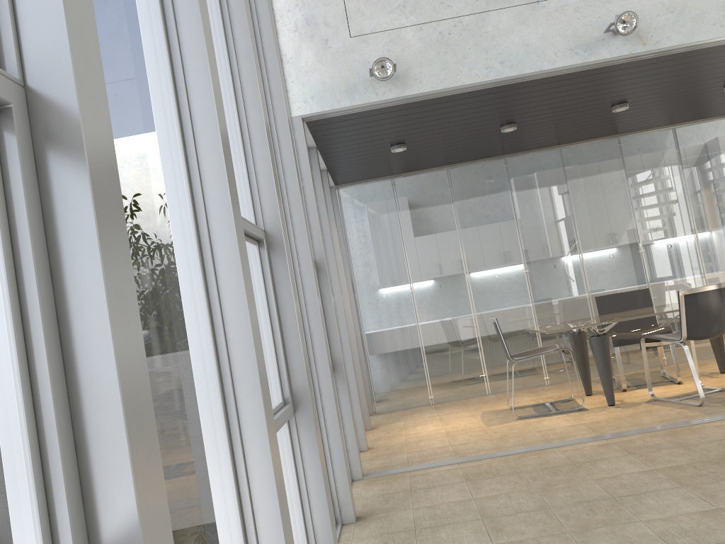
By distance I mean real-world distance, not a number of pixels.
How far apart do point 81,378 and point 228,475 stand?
0.92 m

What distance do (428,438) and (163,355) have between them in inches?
172

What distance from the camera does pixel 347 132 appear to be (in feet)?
17.4

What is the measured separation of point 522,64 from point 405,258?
3092 mm

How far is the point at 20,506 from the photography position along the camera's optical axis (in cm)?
84

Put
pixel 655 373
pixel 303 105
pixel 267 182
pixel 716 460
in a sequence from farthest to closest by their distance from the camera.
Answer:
pixel 655 373
pixel 303 105
pixel 716 460
pixel 267 182

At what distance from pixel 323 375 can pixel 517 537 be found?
134 cm

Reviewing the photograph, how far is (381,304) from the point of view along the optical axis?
288 inches

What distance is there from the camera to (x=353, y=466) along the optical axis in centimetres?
451

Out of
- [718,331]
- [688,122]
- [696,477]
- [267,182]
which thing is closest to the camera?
[267,182]

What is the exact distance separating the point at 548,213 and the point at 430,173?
1.44 meters

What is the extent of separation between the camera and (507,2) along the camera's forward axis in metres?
4.66

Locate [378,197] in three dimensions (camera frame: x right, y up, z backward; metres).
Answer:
(0.19, 0.88, -7.39)

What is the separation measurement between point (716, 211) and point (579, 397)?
294 centimetres

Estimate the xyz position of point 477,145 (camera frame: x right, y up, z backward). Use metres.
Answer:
(1.21, 1.32, -6.58)

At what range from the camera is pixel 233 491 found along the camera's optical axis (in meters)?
1.78

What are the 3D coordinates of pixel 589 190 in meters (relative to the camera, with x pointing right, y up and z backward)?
(2.64, 0.95, -7.30)

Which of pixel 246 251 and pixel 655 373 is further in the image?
pixel 655 373

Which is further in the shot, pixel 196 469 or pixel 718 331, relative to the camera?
pixel 718 331

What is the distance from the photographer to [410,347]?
7.26 m

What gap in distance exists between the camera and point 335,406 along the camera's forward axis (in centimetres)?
364

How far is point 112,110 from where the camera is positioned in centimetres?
139

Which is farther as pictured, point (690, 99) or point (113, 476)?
point (690, 99)
